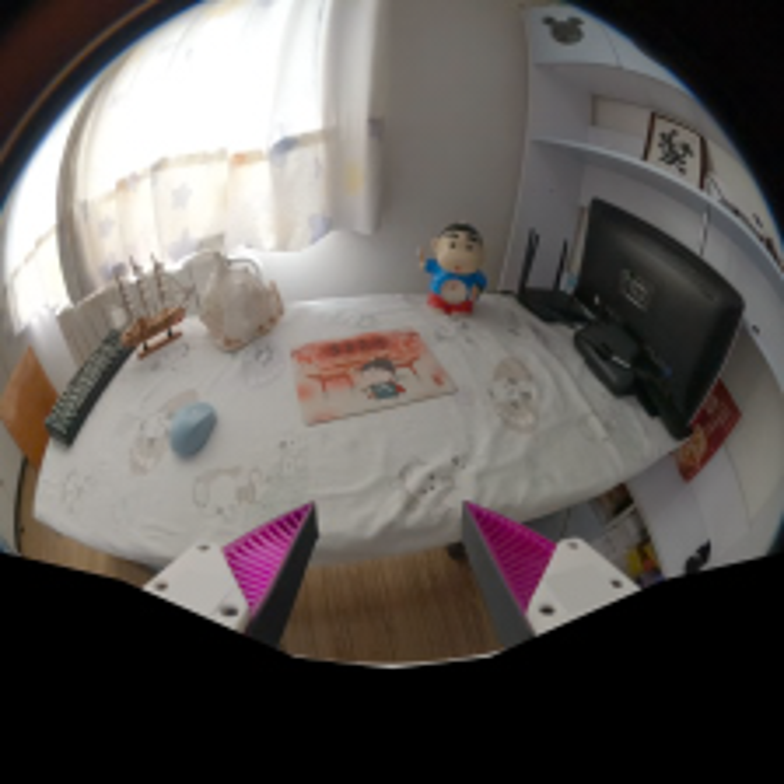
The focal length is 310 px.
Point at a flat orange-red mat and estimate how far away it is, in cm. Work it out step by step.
Location: (362, 372)
Opposite edges: (295, 388), (431, 356)
Apparent size = sqrt((431 - 295)**2 + (388 - 356)**2) = 140 px
Actual size ~ 26.1 cm
Distance = focal length * actual size / apparent size = 310 * 26.1 / 140 = 57.8 cm
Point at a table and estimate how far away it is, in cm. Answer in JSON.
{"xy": [351, 474], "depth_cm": 39.5}
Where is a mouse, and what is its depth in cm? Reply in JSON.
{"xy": [194, 432], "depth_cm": 37.7}
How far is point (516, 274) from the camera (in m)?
0.984
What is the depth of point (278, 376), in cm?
51.7
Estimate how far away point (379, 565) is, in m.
0.989
